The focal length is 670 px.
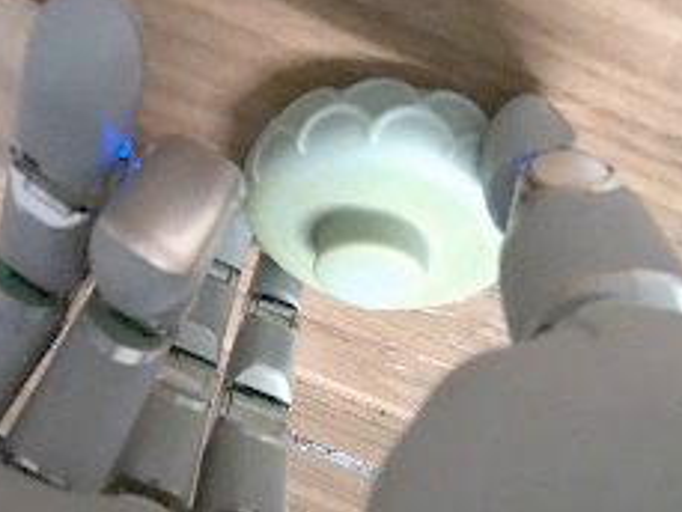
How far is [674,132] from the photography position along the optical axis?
14.6cm

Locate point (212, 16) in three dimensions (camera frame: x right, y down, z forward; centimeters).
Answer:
(-2.7, -4.5, 14.1)

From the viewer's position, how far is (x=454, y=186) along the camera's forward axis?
132 mm

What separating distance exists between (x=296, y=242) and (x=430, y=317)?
0.266ft

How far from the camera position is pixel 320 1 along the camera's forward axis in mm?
135

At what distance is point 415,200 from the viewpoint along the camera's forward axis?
0.133 m

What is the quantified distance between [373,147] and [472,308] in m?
0.088

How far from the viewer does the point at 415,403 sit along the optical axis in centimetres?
26.6

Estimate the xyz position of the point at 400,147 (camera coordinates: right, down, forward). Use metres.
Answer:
(0.009, -0.018, 0.129)

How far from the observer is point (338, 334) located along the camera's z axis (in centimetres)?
23.5

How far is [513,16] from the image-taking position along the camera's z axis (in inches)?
5.17

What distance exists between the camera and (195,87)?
0.156 metres
